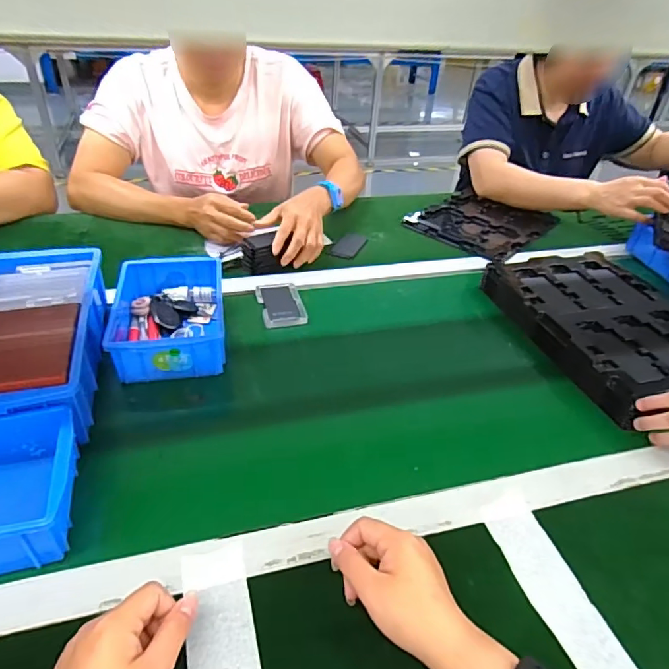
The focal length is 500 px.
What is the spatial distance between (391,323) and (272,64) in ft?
2.142

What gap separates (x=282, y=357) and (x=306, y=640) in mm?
358

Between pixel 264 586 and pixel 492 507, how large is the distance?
0.741ft

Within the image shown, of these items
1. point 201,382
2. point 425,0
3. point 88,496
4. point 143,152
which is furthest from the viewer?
point 425,0

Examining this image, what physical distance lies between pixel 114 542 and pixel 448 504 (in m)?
0.316

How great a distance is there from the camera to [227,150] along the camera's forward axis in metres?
1.047

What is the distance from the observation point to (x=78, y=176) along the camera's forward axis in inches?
36.11

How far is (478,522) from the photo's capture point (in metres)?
0.470

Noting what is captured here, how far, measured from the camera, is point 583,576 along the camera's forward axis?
1.414ft

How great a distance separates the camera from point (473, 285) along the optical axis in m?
0.836

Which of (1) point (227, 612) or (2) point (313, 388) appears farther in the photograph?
(2) point (313, 388)

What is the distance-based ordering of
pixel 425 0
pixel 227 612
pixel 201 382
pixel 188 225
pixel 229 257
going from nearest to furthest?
pixel 227 612, pixel 201 382, pixel 229 257, pixel 188 225, pixel 425 0

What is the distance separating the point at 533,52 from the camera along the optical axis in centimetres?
117.6

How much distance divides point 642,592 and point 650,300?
487 mm

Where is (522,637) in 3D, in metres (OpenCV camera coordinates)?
(0.148, 0.239, 0.391)

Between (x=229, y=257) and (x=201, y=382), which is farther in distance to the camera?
(x=229, y=257)

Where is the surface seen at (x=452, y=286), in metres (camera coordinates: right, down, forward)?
(0.197, -0.080, 0.836)

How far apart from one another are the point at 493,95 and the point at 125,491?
1119mm

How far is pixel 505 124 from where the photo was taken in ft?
3.857

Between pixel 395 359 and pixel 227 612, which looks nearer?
pixel 227 612

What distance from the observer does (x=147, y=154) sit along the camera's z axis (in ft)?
3.355

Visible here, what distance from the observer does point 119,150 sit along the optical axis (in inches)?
39.47

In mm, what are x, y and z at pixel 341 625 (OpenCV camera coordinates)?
(5, 226, 384)
